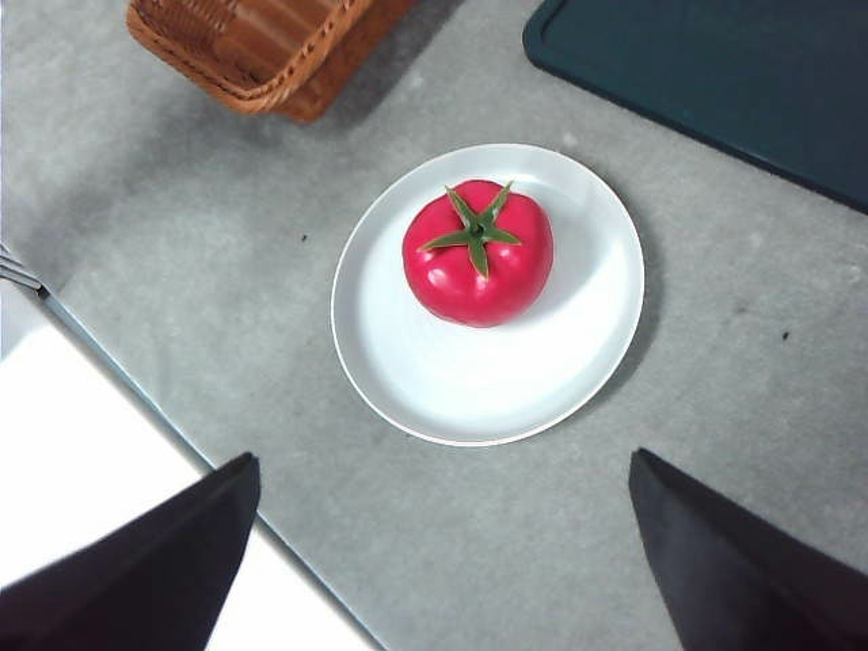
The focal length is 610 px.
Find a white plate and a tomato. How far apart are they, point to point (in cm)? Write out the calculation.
White plate: at (414, 365), depth ≈ 36.6 cm
Tomato: at (478, 250), depth ≈ 30.7 cm
Offset in the image plane ≈ 7.1 cm
Depth offset = 36.6 − 30.7 = 5.9 cm
Distance = √(offset in the image plane² + depth offset²) = √(7.1² + 5.9²) = 9.2 cm
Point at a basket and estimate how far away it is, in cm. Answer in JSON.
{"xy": [263, 54], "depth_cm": 48.4}
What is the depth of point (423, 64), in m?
0.44
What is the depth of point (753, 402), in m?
0.31
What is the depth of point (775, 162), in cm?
33.2
